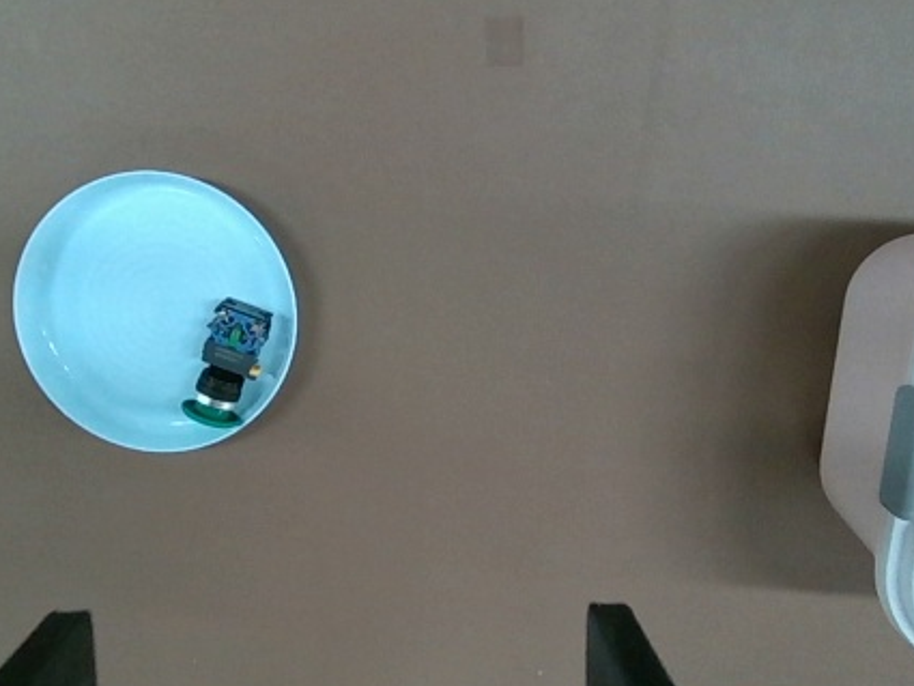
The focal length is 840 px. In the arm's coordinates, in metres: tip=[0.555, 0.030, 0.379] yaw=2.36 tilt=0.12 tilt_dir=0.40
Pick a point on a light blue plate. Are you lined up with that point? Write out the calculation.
Light blue plate: at (125, 269)
Spot straight below the gripper: (409, 283)
Offset right in the image ≈ -0.184 m
Offset up in the image ≈ 0.012 m
Image right, in the arm's axes = (cos(yaw), sin(yaw)) = (cos(2.36), sin(2.36)) = (-0.710, 0.704)
Image up, in the arm's axes = (-sin(yaw), cos(yaw)) = (-0.704, -0.710)
Move = offset right * image right + offset up * image up = -0.184 * (-0.710, 0.704) + 0.012 * (-0.704, -0.710) = (0.122, -0.138) m
Target = tip + move = (0.555, 0.030) + (0.122, -0.138) = (0.677, -0.108) m
Length of the move = sqrt(0.122^2 + (-0.138)^2) = 0.184 m
Lined up (within 0.02 m)? 0.184 >= 0.02, so no
